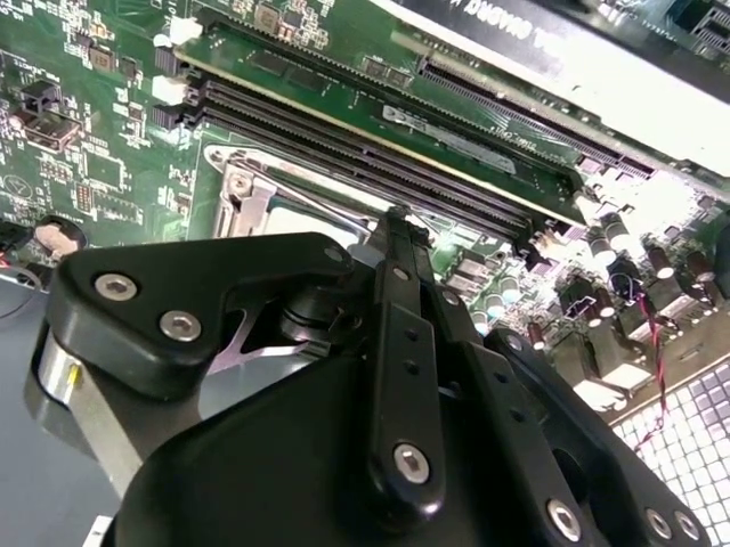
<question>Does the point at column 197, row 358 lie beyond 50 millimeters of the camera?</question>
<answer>Yep</answer>
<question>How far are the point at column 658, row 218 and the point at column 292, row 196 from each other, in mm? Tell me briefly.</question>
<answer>Roughly 145 millimeters.</answer>
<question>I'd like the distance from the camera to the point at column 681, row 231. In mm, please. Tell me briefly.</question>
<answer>Depth: 178 millimeters.</answer>
